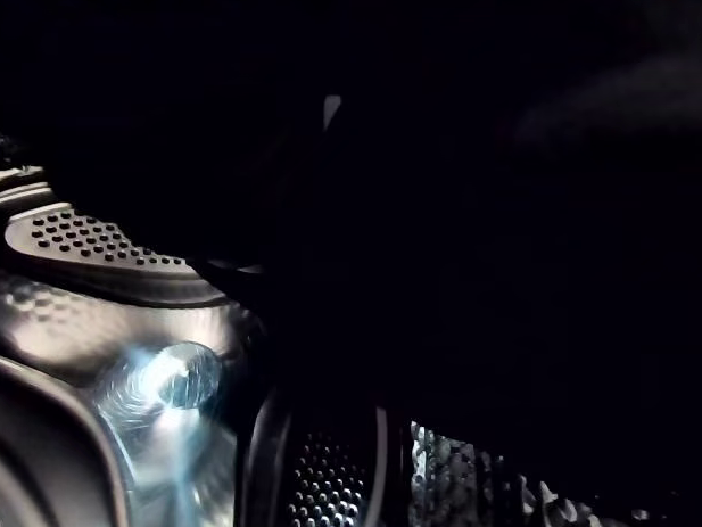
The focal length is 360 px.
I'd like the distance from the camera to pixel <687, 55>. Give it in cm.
about 9.0 cm
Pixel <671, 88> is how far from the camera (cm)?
about 9.3 cm
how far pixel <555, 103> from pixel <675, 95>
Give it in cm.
about 4.7 cm
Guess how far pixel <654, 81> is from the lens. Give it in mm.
about 94 mm
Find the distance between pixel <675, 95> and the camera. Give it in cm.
about 9.3 cm
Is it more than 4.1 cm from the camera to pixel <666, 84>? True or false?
true
